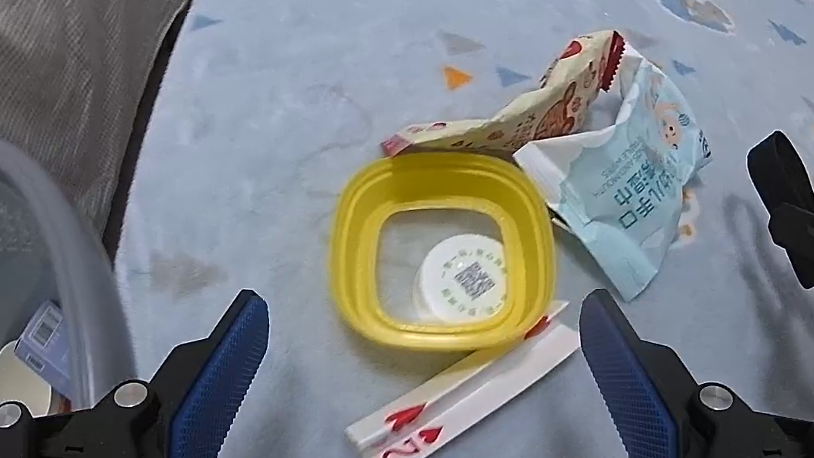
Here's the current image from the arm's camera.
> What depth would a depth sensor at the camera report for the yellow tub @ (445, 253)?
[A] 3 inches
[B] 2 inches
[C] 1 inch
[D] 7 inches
D
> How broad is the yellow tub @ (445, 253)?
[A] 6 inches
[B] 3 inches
B
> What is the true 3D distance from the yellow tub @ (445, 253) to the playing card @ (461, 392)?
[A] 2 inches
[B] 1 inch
A
